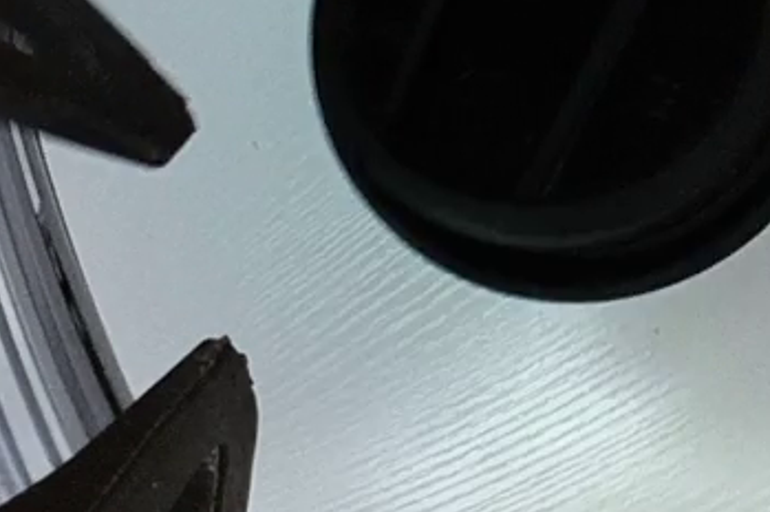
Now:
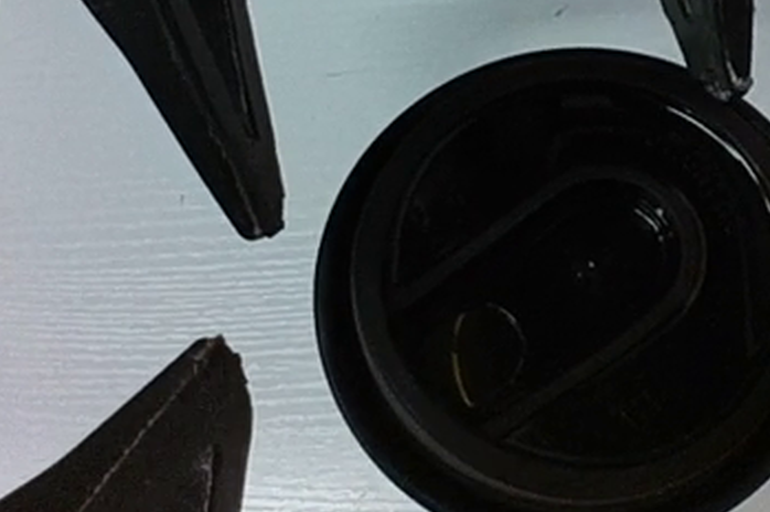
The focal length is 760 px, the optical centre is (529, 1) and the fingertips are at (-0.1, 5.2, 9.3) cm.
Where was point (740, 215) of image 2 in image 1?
out of view
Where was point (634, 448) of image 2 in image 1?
[673, 141]
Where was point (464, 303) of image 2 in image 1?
[442, 87]
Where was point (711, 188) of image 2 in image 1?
out of view
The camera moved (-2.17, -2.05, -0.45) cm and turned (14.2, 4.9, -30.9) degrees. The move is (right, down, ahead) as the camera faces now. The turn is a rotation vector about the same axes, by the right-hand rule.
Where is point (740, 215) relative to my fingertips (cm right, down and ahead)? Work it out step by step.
In image 1: out of view, so can't triangulate
Depth ≈ 11.8 cm
Right of the camera ≈ 3.5 cm
Down from the camera ≈ 3.5 cm
Offset = (right, down, depth) - fingertips = (3.5, 3.5, 11.8) - (-0.1, 5.2, 9.3) = (3.6, -1.7, 2.5) cm
Would closing now pinch that exact spot? no
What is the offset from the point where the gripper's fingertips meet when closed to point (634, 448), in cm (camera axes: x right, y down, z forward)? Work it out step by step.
In image 1: (673, 141)
Lens distortion: too large to triangulate
Depth ≈ 9.6 cm
Right of the camera ≈ 1.5 cm
Down from the camera ≈ 6.4 cm
Offset = (right, down, depth) - fingertips = (1.5, 6.4, 9.6) - (-0.1, 5.2, 9.3) = (1.6, 1.2, 0.3) cm
Would closing now pinch that exact spot? maybe
